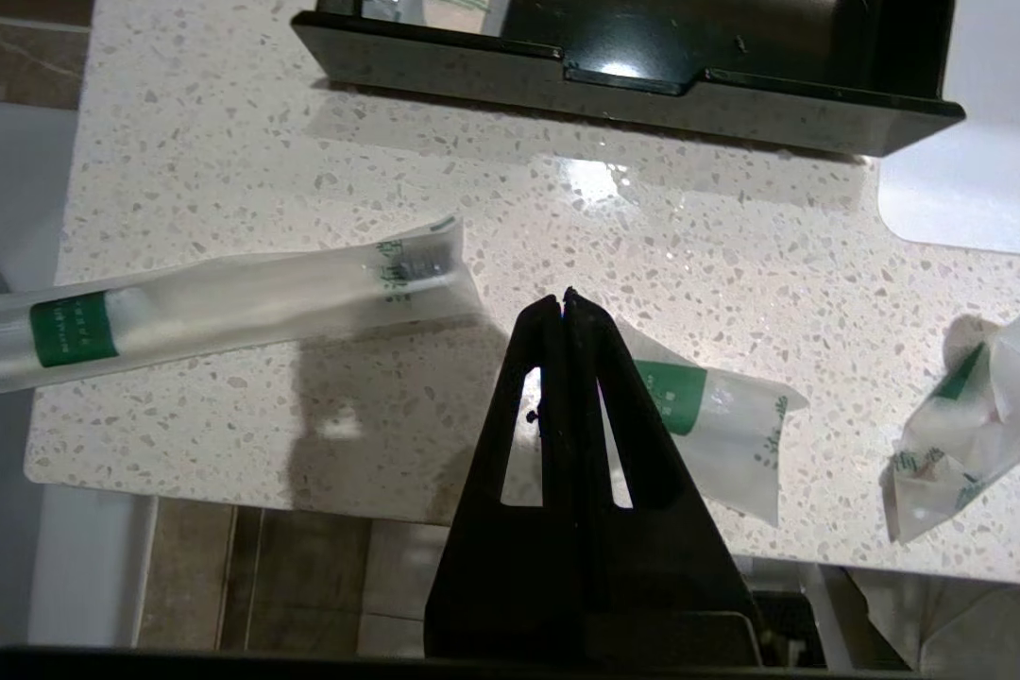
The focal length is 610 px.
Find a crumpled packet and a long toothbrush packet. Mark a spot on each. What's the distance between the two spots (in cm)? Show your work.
Crumpled packet: at (983, 416), depth ≈ 21.7 cm
Long toothbrush packet: at (191, 316), depth ≈ 21.9 cm
Difference across the image ≈ 28.8 cm
Depth difference = 21.9 - 21.7 = 0.2 cm
Straight-line distance = √(difference across the image² + depth difference²) = √(28.8² + 0.2²) = 28.8 cm
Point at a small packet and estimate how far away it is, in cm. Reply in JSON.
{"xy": [719, 416], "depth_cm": 19.4}
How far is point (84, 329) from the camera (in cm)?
21.6
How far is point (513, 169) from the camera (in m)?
0.24
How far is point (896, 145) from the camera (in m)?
0.22
